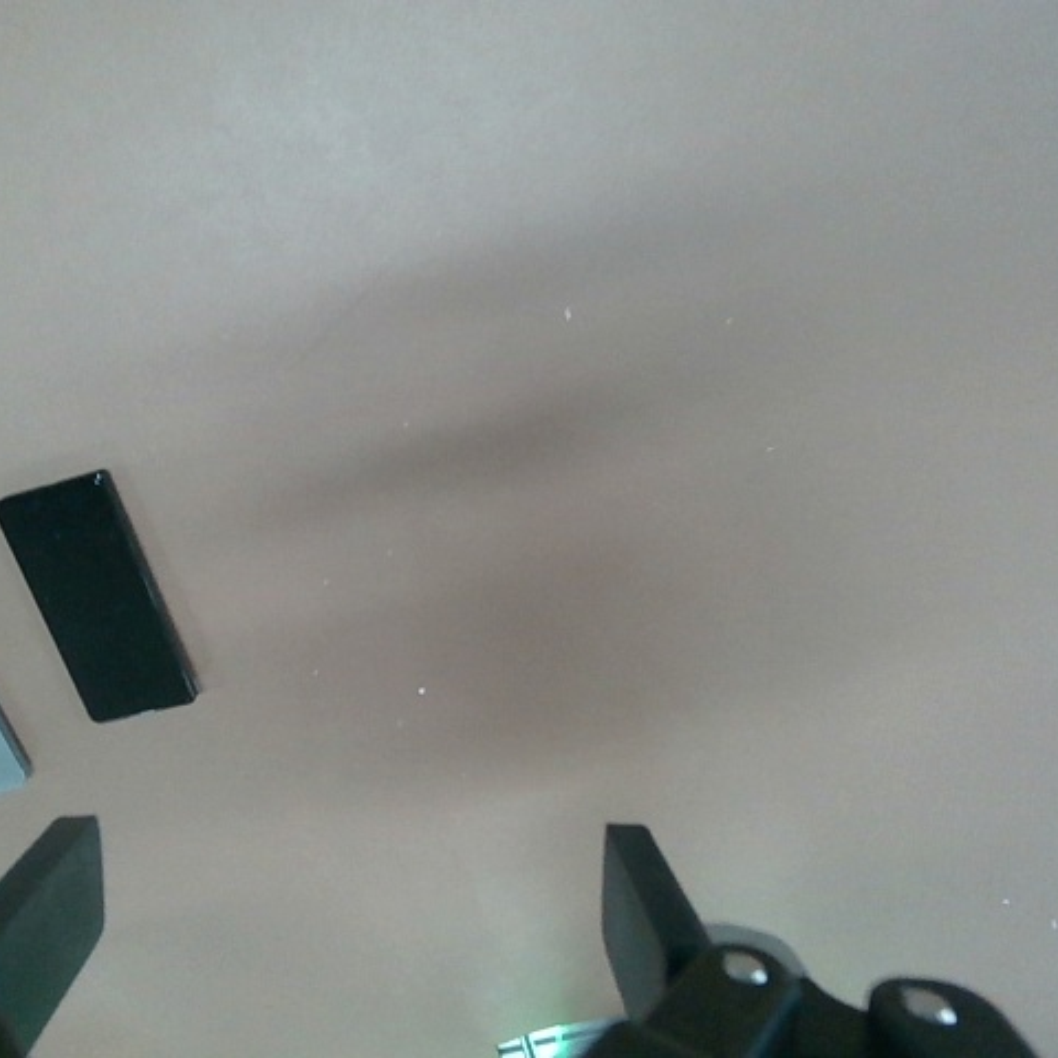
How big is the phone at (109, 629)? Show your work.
Actual size ≈ 15.7 cm
Edge pixels: (49, 486), (143, 709)
Size in the image = sqrt((143 - 49)^2 + (709 - 486)^2) = 242 px
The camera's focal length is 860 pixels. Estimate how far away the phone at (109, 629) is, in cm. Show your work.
Distance = focal length * actual size / size in the image = 860 * 15.7 / 242 = 55.8 cm
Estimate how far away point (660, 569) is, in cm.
52.5
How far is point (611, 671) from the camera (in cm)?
55.1
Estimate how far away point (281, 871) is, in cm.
61.2
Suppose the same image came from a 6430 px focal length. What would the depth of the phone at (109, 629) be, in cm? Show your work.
Distance = focal length * actual size / size in the image = 6430 * 15.7 / 242 = 417.2 cm
